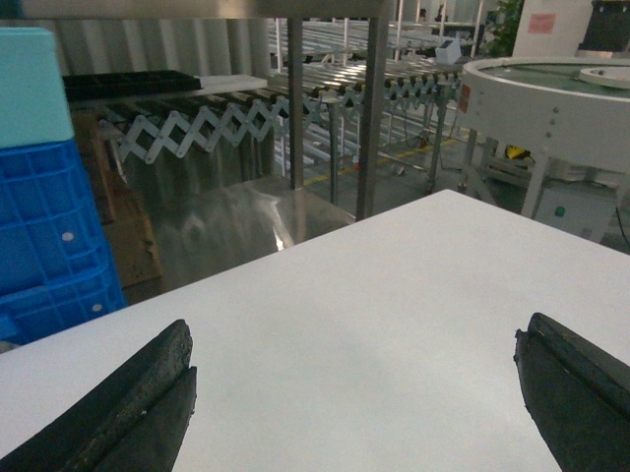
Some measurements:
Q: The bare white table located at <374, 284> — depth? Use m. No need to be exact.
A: Roughly 0.58 metres from the viewpoint.
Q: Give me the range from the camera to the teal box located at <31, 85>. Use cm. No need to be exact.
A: About 39 centimetres.
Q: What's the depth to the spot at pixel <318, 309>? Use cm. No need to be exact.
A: It's 53 centimetres away.
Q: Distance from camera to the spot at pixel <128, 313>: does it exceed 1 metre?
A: no
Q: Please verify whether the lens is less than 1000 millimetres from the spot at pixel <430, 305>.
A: yes
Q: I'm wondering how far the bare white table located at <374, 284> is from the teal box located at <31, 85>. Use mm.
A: Just about 461 millimetres.
